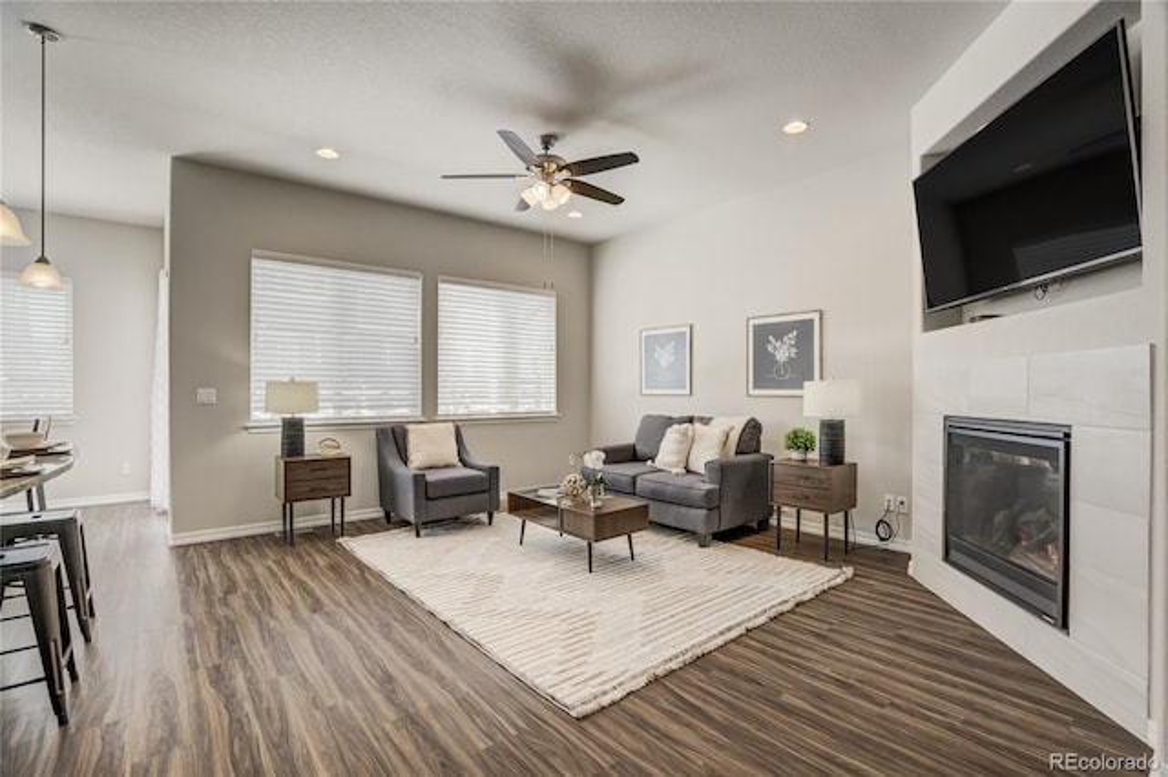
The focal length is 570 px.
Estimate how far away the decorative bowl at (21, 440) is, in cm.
296.7
